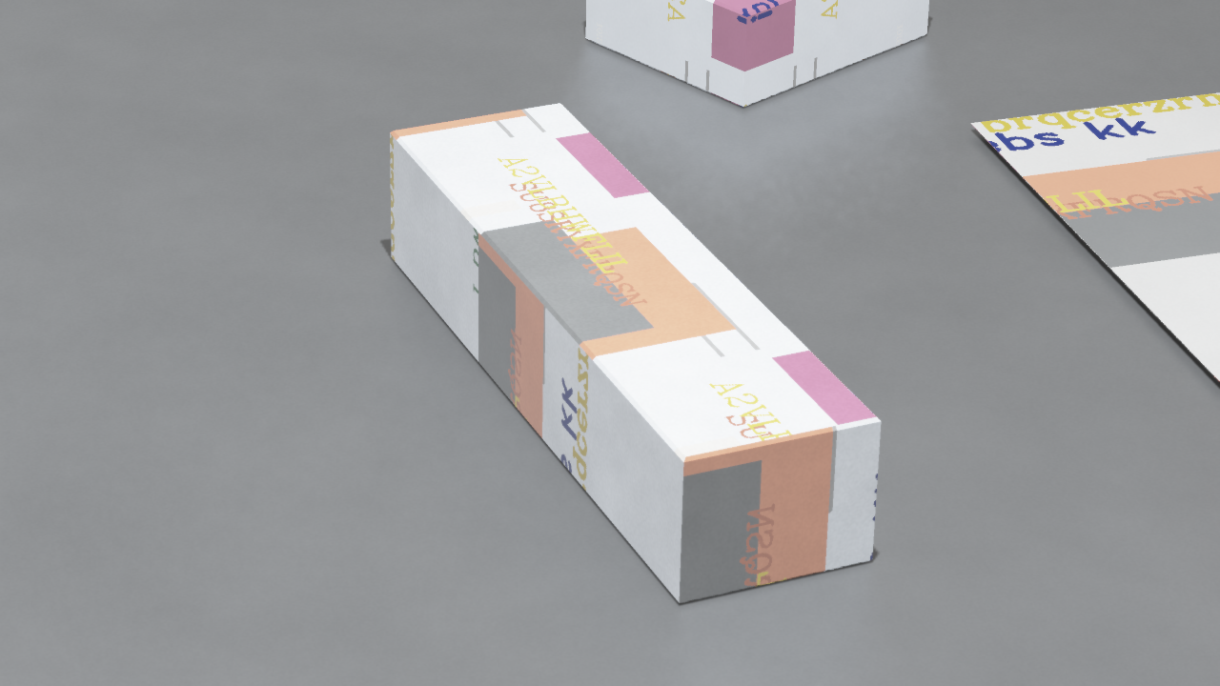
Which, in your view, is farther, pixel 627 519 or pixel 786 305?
pixel 786 305

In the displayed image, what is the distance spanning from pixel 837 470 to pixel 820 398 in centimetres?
1.7

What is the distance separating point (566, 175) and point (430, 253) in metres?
0.040

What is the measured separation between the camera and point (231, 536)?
2.569 feet

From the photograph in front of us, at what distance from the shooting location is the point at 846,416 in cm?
76.1

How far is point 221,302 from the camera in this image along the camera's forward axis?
0.882 metres

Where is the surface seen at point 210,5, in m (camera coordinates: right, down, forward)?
(-0.120, -0.101, 1.049)

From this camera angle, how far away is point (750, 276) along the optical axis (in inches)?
35.41

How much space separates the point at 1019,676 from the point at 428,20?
1.221 ft

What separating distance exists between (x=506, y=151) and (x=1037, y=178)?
0.159m

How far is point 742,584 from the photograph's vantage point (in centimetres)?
76.6

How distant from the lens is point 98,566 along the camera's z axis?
2.531 ft

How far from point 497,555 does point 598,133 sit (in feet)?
0.732

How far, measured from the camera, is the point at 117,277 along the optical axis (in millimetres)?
892

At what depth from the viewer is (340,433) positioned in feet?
2.706

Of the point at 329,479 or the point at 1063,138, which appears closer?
the point at 329,479

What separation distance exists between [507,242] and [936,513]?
0.399ft

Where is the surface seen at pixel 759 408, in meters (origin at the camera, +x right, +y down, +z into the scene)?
(0.033, 0.014, 0.764)

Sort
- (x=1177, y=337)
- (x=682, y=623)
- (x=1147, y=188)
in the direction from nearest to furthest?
(x=682, y=623) < (x=1177, y=337) < (x=1147, y=188)

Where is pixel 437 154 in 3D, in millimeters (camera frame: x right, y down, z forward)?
(-43, -47, 874)

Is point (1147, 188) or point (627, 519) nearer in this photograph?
point (627, 519)

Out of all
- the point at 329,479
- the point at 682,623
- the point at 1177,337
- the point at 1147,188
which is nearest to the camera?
the point at 682,623

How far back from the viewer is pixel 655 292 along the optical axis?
0.811 m
